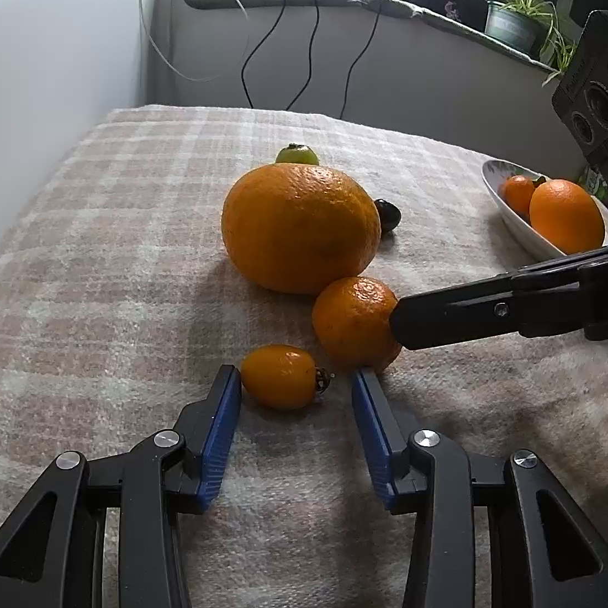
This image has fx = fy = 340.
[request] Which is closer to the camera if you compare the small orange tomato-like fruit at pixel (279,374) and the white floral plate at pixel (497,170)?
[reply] small orange tomato-like fruit
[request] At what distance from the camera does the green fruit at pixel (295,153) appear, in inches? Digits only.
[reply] 8.6
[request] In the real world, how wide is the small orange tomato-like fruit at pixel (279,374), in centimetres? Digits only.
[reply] 2.7
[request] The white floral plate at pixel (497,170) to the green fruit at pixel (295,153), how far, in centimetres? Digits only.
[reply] 21.2
